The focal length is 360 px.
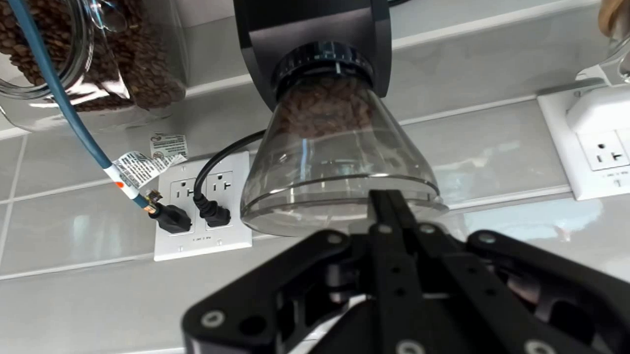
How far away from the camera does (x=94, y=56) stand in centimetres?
32.7

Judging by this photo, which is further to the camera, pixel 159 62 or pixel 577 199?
pixel 159 62

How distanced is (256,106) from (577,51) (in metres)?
0.359

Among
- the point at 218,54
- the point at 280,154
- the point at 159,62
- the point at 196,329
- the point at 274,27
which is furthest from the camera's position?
the point at 218,54

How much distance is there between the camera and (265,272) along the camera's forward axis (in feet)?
0.339

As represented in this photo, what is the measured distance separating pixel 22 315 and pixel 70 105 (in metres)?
0.311

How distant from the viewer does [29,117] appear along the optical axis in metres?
0.344

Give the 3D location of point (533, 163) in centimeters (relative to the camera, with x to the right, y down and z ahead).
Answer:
(21.1, -1.5, 35.4)

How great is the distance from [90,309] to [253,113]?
0.296 metres

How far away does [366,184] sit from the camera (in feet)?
0.635

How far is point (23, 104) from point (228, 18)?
0.269 m

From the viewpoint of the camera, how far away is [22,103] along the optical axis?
328mm

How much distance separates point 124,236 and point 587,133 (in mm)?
512

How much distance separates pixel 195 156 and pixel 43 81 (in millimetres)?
179

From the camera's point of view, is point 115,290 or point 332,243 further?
point 115,290

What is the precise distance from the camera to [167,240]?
1.347ft

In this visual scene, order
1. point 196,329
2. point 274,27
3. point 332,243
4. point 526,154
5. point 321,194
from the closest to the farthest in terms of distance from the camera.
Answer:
point 196,329 < point 332,243 < point 321,194 < point 274,27 < point 526,154

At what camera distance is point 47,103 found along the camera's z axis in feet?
1.077

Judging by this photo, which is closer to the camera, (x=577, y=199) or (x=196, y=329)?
(x=196, y=329)

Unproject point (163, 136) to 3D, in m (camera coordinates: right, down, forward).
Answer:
(-0.184, -0.050, 0.428)

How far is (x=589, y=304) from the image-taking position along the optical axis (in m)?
0.095

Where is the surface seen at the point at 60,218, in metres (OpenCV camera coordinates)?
(-0.334, 0.051, 0.467)

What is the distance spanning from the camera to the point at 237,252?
39.4 centimetres
